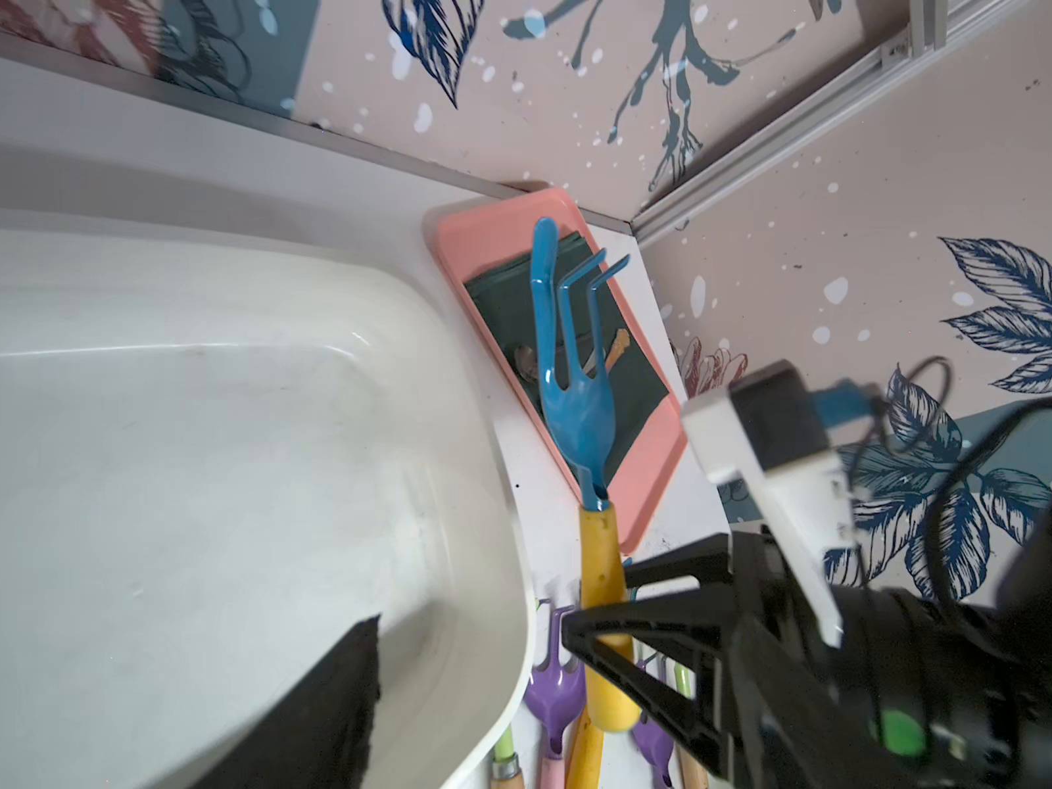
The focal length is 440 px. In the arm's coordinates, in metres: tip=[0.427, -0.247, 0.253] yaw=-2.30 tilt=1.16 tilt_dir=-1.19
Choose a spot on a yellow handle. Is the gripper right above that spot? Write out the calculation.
Yellow handle: pixel (614, 713)
Spot straight below the gripper: (252, 640)
Gap right in the image ≈ 0.119 m
Gap up in the image ≈ -0.029 m
Image right, in the arm's axes = (cos(yaw), sin(yaw)) = (cos(-2.30), sin(-2.30)) = (-0.666, -0.746)
Image up, in the arm's axes = (-sin(yaw), cos(yaw)) = (0.746, -0.666)
Move = gap right · image right + gap up · image up = 0.119 · (-0.666, -0.746) + (-0.029) · (0.746, -0.666) = (-0.101, -0.069) m
Target = tip + move = (0.427, -0.247) + (-0.101, -0.069) = (0.326, -0.316) m
Length of the move = √((-0.101)² + (-0.069)²) = 0.122 m
Lined up (within 0.02 m)? 0.122 ≥ 0.02, so no
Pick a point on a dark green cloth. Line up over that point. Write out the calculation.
Dark green cloth: pixel (500, 291)
Spot straight below the gripper: (252, 640)
Gap right in the image ≈ 0.137 m
Gap up in the image ≈ 0.295 m
Image right, in the arm's axes = (cos(yaw), sin(yaw)) = (cos(-2.30), sin(-2.30)) = (-0.666, -0.746)
Image up, in the arm's axes = (-sin(yaw), cos(yaw)) = (0.746, -0.666)
Move = gap right · image right + gap up · image up = 0.137 · (-0.666, -0.746) + 0.295 · (0.746, -0.666) = (0.129, -0.299) m
Target = tip + move = (0.427, -0.247) + (0.129, -0.299) = (0.556, -0.546) m
Length of the move = √(0.129² + (-0.299)²) = 0.326 m
Lined up before moving (within 0.02 m)? 0.326 ≥ 0.02, so no
